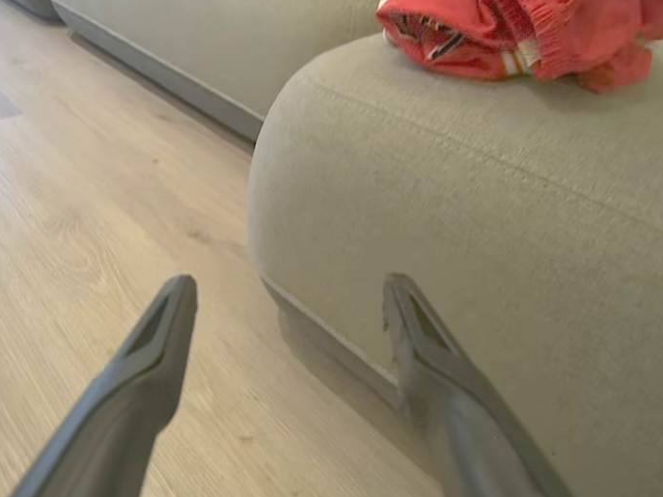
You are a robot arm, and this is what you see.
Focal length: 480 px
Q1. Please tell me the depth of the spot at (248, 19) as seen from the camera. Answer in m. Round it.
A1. Approximately 0.75 metres.

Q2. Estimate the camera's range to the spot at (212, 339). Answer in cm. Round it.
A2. It's 59 centimetres away.

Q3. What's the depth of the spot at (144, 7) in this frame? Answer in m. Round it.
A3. It's 0.95 metres away.

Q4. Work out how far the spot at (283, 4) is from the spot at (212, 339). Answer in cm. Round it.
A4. roughly 51 centimetres

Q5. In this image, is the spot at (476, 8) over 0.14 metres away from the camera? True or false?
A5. true

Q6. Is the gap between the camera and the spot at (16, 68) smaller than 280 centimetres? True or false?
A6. true

